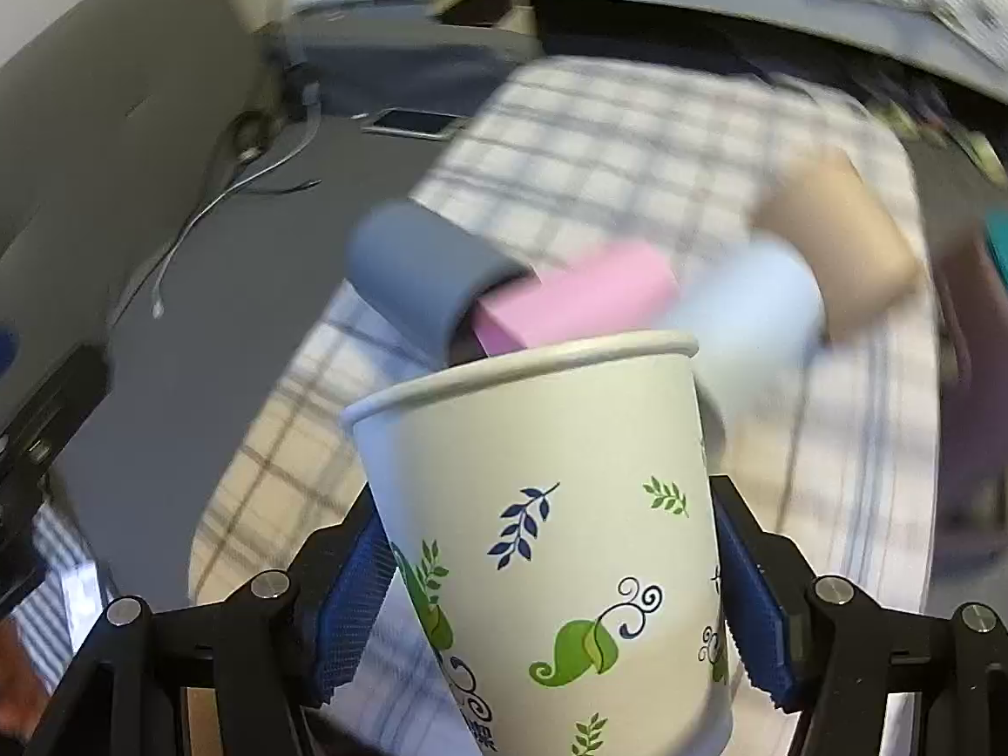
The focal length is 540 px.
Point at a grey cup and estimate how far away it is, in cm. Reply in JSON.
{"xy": [420, 271], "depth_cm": 26.7}
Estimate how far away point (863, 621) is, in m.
0.065
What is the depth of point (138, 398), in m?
0.558
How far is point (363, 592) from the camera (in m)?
0.084
